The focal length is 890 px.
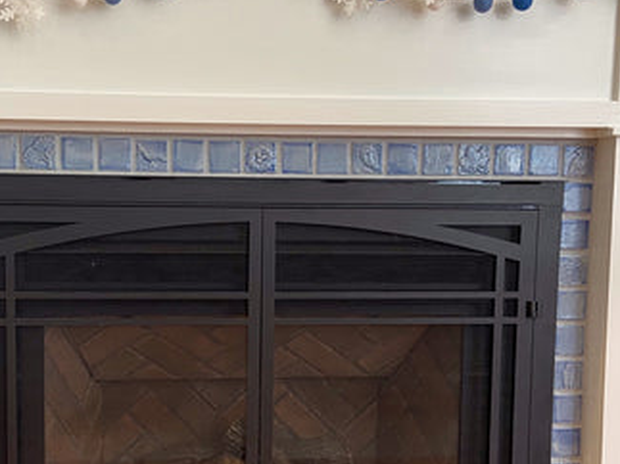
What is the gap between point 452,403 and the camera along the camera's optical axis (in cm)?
181

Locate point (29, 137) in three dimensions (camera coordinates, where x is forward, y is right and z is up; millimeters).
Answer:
(1620, -515, 175)

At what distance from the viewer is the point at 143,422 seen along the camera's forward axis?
1.75 m

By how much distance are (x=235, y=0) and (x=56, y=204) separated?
0.49m

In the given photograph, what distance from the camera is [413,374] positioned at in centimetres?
182

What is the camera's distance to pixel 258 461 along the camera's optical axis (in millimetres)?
1730

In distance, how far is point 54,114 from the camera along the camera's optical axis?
1.56 meters

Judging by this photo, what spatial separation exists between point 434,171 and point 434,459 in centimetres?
59

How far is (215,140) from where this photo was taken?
5.50ft

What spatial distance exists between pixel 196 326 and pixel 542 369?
689 mm

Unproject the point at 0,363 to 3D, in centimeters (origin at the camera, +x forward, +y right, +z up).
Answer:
(165, -59, -25)

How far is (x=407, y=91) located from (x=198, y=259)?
501mm

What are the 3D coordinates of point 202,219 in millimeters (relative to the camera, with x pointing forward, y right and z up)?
(1677, -203, 23)

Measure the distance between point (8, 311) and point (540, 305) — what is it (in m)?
1.03

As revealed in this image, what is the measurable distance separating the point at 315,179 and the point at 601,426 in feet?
2.41

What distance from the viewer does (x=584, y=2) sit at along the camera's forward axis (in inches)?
67.2

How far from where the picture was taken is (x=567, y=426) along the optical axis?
182cm

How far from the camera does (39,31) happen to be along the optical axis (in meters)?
1.56
